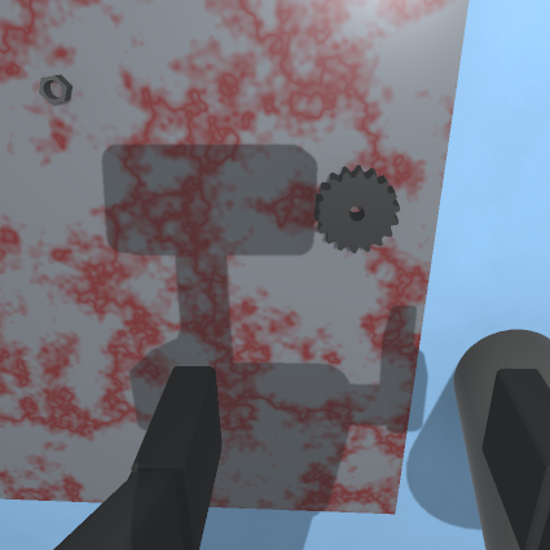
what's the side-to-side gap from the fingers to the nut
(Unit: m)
0.111 m left
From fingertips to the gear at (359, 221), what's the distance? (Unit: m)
0.093 m
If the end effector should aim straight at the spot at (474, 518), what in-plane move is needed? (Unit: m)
0.078 m right, then 0.168 m down
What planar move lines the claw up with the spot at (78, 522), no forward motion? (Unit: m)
0.144 m left, then 0.171 m down
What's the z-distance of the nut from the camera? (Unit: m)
0.192 m
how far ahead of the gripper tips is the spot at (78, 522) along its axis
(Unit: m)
0.101 m
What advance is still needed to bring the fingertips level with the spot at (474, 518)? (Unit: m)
0.098 m
